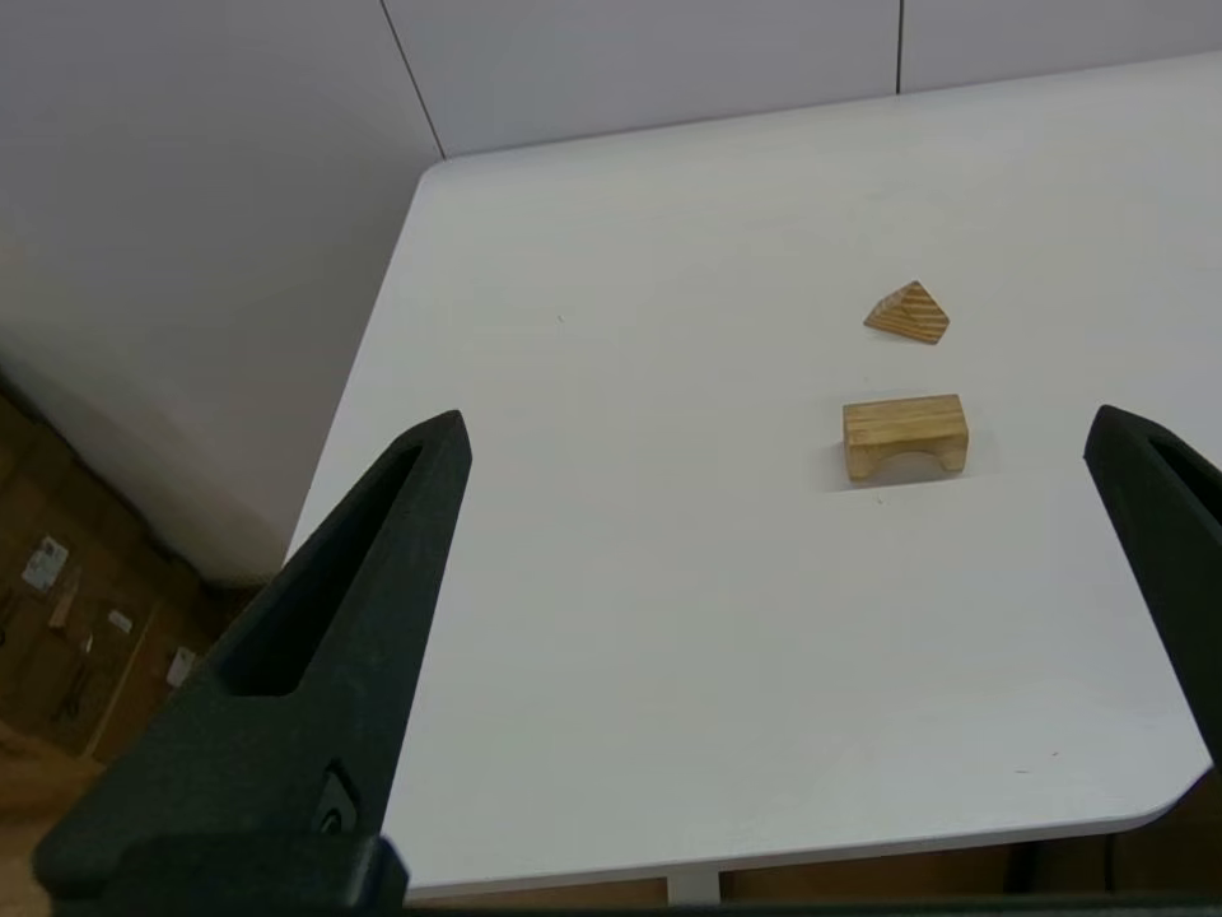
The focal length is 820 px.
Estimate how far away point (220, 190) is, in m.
0.742
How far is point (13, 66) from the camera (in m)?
0.650
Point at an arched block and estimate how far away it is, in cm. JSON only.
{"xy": [904, 437], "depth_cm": 41.3}
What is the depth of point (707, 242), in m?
0.594
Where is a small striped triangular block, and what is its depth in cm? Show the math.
Pixel: (910, 312)
Opposite edges: (880, 301), (948, 320)
Apparent size = √((948 − 880)² + (320 − 301)²) = 71 px
Physical size ≈ 4.4 cm
Distance = focal length × physical size ÷ apparent size = 820 × 4.4 ÷ 71 = 50.8 cm
